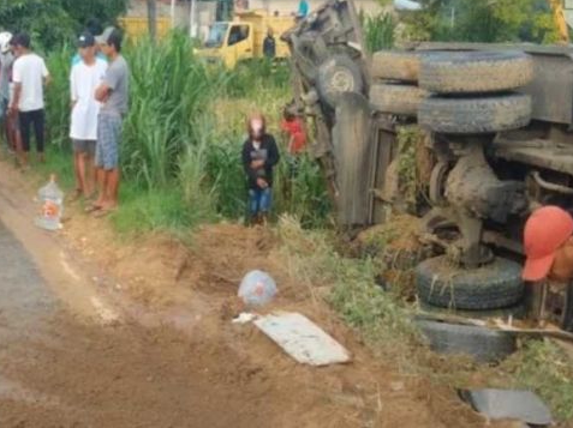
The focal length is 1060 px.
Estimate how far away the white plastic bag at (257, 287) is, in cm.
744.9
